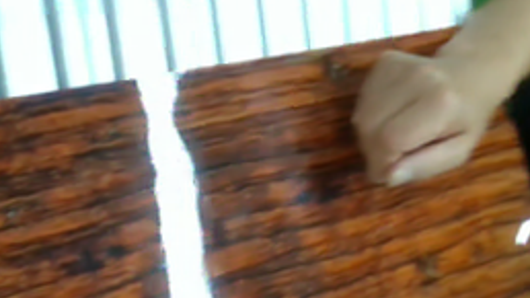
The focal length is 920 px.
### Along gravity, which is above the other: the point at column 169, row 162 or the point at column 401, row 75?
The point at column 401, row 75.

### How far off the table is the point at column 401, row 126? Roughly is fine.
About 2 inches.

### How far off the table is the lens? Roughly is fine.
About 19 inches.

